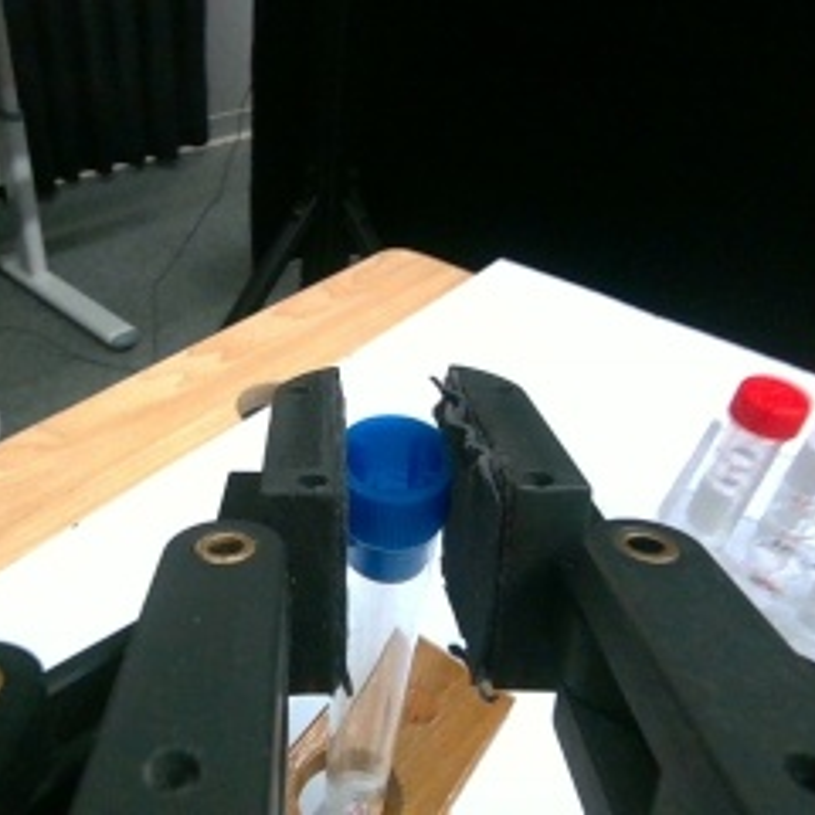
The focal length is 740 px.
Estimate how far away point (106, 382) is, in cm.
144.3
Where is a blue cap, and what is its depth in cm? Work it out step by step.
Pixel: (399, 466)
Endpoints: (399, 415), (399, 578)
Span in the image = 578 - 415 = 163 px
Physical span ~ 2.0 cm
Depth = focal length * physical span / span in the image = 740 * 2.0 / 163 = 9.1 cm
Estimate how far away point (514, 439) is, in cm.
8.1
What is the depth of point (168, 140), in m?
2.381
